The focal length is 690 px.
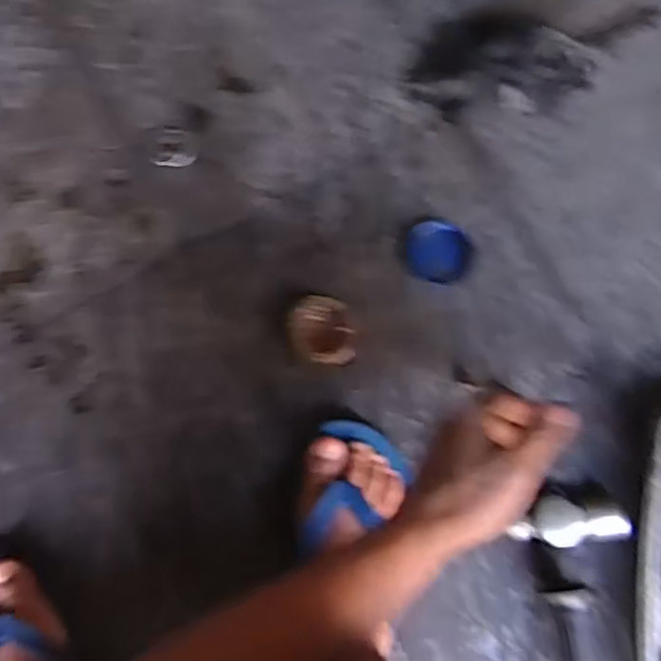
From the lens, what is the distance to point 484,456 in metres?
0.456

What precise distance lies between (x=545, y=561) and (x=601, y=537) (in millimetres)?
52

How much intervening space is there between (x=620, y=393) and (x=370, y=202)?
295mm

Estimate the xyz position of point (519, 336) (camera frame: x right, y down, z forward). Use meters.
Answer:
(0.178, 0.004, 0.671)

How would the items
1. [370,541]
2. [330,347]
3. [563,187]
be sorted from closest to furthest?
[370,541] < [330,347] < [563,187]

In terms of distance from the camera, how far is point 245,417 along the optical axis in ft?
2.109

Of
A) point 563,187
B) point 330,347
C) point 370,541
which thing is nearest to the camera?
point 370,541

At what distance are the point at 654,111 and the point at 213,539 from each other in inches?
22.83

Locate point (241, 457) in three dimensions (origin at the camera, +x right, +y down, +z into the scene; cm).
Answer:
(-8.3, 11.5, 64.1)

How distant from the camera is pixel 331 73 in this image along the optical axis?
670 mm

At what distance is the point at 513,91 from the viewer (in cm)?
66.3

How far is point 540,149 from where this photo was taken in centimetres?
67.6

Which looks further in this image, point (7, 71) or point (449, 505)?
point (7, 71)

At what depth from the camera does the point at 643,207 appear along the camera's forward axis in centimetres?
68.3

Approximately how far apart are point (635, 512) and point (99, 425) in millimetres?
483

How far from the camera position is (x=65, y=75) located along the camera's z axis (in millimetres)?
653

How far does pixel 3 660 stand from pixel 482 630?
16.00 inches

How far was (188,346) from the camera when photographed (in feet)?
2.122

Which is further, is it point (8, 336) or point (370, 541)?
point (8, 336)

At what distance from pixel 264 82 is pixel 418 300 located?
0.866 ft

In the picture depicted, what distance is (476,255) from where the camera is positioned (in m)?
0.666

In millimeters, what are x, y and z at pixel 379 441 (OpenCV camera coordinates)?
(43, 98, 633)

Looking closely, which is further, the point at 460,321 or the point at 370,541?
the point at 460,321
